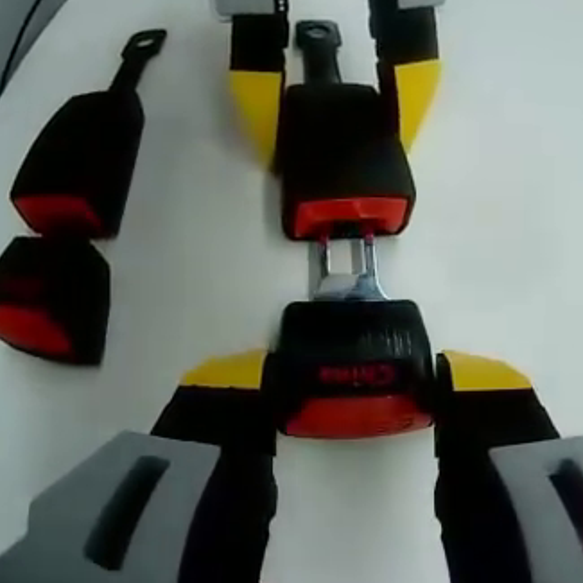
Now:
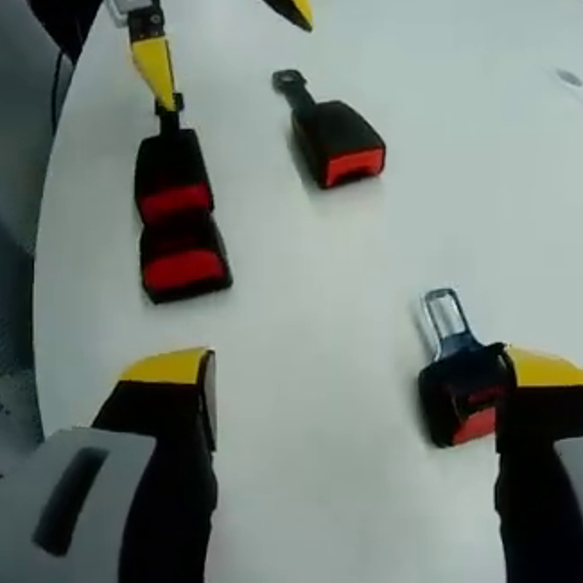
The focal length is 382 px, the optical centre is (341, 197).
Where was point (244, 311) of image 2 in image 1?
[110, 408]
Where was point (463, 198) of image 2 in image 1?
[526, 302]
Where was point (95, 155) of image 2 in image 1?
[39, 105]
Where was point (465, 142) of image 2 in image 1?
[557, 195]
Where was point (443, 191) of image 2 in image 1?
[499, 282]
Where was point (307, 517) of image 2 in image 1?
out of view
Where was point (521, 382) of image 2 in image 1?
on the gripper
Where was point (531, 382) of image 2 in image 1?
on the gripper
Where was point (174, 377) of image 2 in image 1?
on the gripper
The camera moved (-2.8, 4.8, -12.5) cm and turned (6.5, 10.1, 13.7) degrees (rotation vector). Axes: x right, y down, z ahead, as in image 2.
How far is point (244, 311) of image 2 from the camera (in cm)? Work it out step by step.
In image 1: (110, 408)
Lens distortion: too large to triangulate
Depth by eye ≈ 20.9 cm
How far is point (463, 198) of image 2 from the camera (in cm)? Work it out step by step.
In image 1: (526, 302)
Lens distortion: too large to triangulate
Depth by eye ≈ 29.1 cm
